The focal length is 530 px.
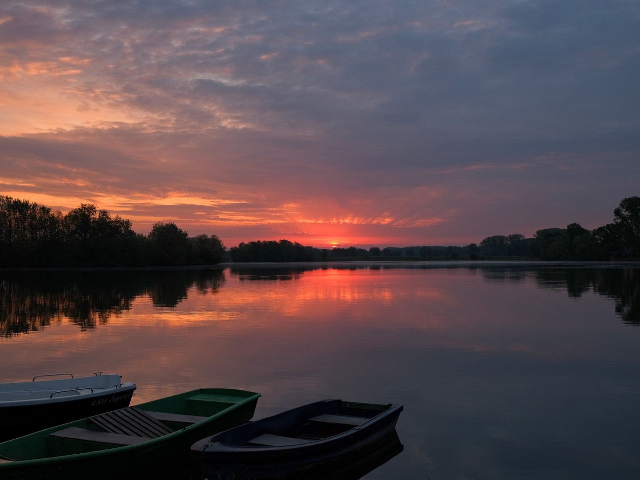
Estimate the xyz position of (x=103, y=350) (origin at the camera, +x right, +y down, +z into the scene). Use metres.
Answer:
(-8.49, 4.34, 20.92)

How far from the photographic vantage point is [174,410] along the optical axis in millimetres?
11688

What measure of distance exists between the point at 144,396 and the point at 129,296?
34228mm

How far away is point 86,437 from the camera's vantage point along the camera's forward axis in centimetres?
923

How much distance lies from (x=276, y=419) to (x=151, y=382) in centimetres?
704

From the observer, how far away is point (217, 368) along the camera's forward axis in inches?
694

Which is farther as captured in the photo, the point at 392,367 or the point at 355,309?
the point at 355,309

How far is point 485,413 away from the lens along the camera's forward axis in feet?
42.3

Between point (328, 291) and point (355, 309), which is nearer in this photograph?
point (355, 309)

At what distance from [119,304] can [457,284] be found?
3730 centimetres

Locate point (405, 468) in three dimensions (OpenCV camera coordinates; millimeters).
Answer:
(1591, 4278, 9987)

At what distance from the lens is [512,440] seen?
437 inches

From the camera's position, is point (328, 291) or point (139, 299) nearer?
point (139, 299)

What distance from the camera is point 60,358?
19.4 m

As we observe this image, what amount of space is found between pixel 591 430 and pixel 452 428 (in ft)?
9.70

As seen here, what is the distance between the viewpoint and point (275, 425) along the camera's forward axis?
1005 cm

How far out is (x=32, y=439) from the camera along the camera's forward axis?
9.02m

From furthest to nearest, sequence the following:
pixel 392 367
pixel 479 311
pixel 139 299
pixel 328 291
pixel 328 291 > pixel 139 299 > pixel 479 311 > pixel 392 367

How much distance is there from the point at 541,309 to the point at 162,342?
23.2 meters

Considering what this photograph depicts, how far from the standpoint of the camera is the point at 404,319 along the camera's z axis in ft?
97.7

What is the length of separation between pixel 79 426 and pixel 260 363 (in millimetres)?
8923

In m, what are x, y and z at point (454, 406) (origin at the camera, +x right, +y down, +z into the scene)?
(3.41, 4.21, 13.50)

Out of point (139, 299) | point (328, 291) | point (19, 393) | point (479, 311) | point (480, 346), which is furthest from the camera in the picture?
point (328, 291)
